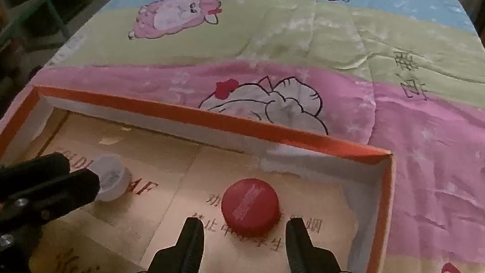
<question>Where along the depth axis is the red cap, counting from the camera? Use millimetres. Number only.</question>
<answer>139</answer>
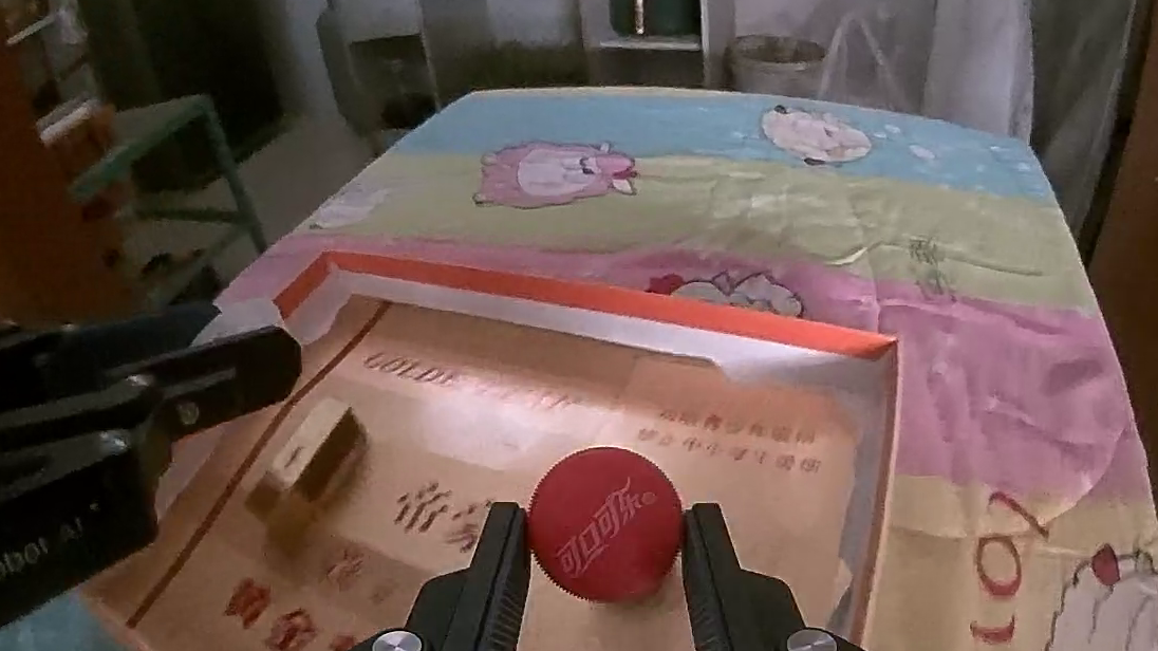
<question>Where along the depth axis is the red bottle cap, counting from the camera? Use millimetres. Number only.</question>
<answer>112</answer>
